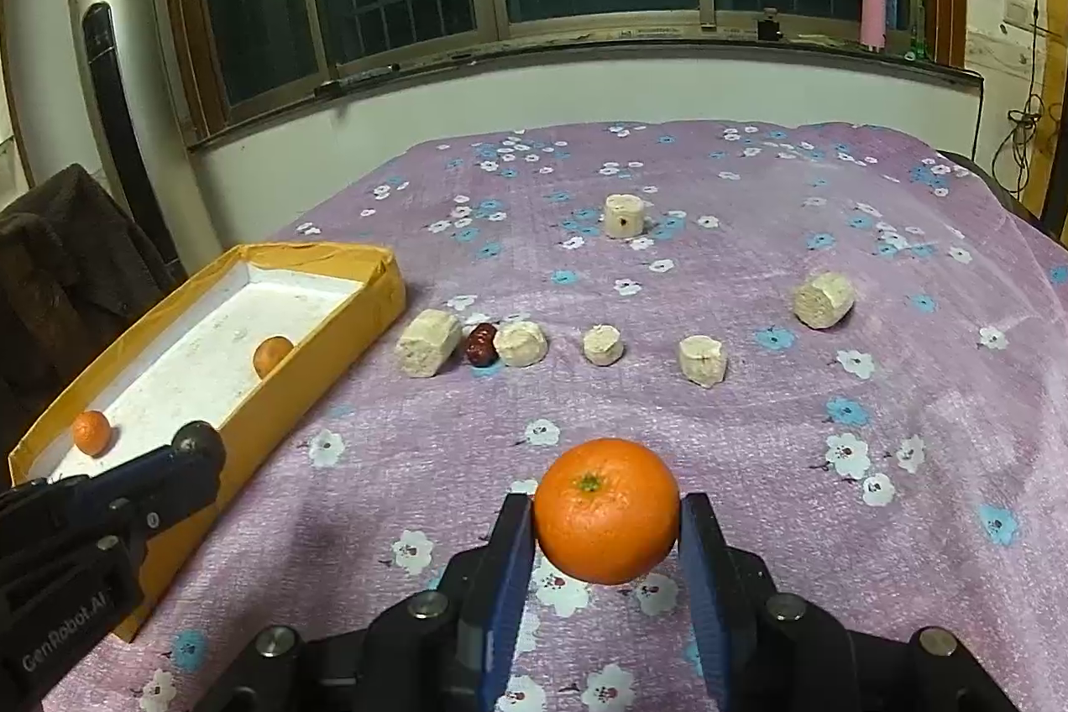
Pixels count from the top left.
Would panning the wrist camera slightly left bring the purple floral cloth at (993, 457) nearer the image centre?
No
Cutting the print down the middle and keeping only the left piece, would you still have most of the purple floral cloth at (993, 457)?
No
